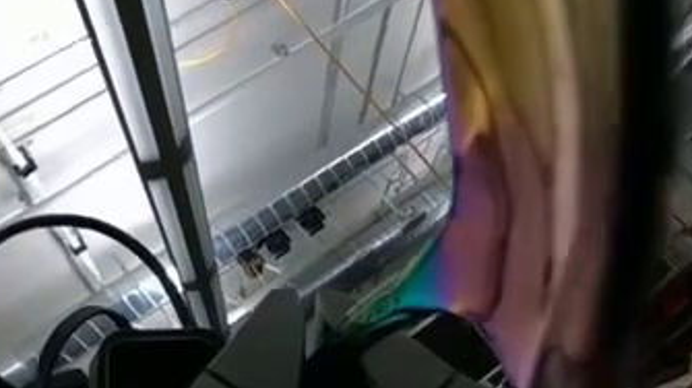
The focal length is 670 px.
[request] Tell me the distance from the camera to the surface at column 129, row 386.
a: 0.244 m b: 0.349 m
[reply] a
[request] Is the gap between the camera and the surface at column 352, row 337 smaller than 0.1 m?
a: No b: Yes
[reply] b
[request] Guess how far the surface at column 395, row 376 is from the lens.
a: 0.154 m b: 0.660 m c: 0.319 m d: 0.075 m
[reply] d
[request] Can you tell if the surface at column 321, row 356 is more than 0.051 m away from the camera?
a: Yes b: No
[reply] a
